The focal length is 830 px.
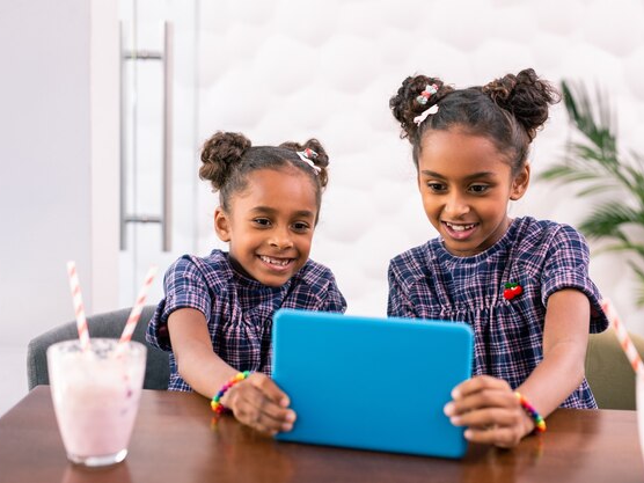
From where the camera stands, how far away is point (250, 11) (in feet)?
11.4

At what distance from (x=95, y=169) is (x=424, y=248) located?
122cm

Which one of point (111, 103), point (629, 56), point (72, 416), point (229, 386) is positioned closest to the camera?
point (72, 416)

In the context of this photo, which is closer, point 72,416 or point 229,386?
point 72,416

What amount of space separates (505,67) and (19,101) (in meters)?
1.92

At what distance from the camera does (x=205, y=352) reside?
1341 millimetres

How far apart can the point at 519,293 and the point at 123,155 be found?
147cm

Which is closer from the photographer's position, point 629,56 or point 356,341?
point 356,341

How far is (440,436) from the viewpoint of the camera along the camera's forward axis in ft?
3.11

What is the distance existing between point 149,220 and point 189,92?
90 cm

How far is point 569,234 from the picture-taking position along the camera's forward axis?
1554 millimetres

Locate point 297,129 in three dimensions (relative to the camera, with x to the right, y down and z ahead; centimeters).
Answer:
(-11, -48, 350)

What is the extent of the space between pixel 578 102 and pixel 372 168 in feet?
2.86

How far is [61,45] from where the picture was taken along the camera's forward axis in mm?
2510

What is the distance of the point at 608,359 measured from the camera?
1.66 metres

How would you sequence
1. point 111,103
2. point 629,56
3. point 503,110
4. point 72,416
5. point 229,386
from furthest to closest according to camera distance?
point 629,56 → point 111,103 → point 503,110 → point 229,386 → point 72,416

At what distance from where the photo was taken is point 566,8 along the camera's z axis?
11.0 ft

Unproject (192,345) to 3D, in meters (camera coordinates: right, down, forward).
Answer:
(-0.21, 0.17, 1.37)

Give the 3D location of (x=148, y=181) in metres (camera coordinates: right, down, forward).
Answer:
(-0.68, -0.24, 3.28)

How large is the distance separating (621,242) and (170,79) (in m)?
1.93

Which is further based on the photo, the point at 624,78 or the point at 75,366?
the point at 624,78

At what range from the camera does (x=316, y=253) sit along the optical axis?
11.8 ft

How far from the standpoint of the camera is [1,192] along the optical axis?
2.54 m
